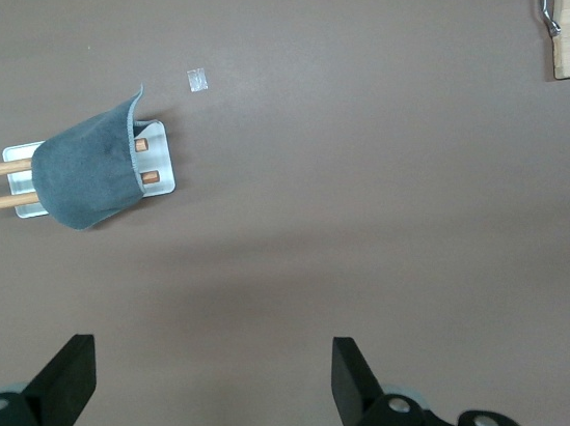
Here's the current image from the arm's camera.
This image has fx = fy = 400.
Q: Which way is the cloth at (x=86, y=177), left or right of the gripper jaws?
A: Left.
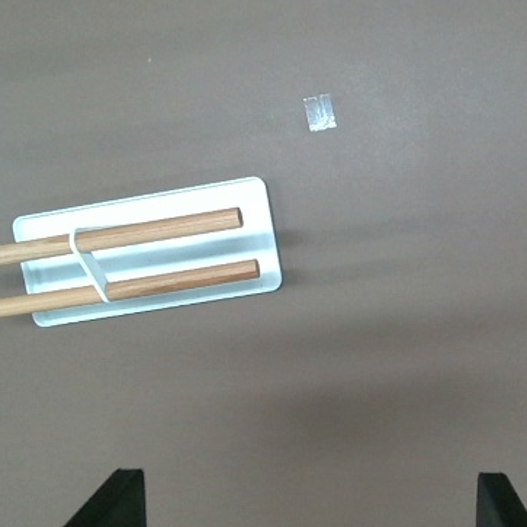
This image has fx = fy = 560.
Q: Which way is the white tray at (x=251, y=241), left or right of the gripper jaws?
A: Left.
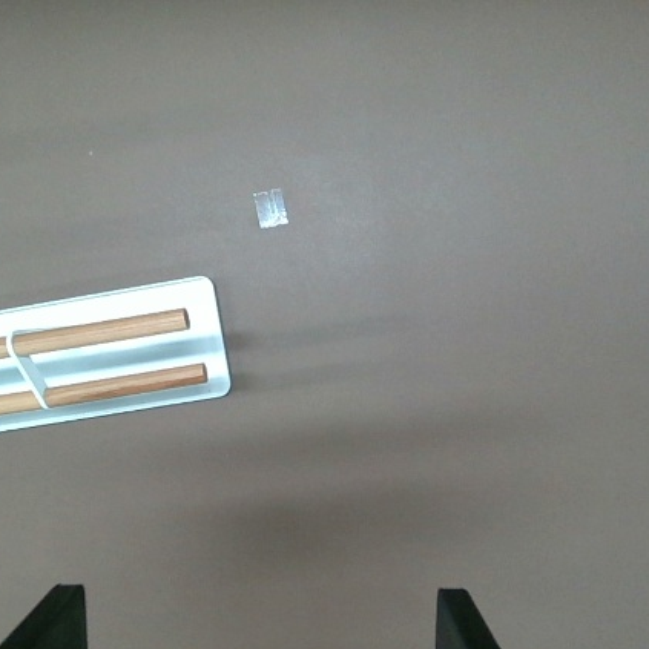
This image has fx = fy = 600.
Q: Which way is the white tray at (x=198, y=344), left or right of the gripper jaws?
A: Left.
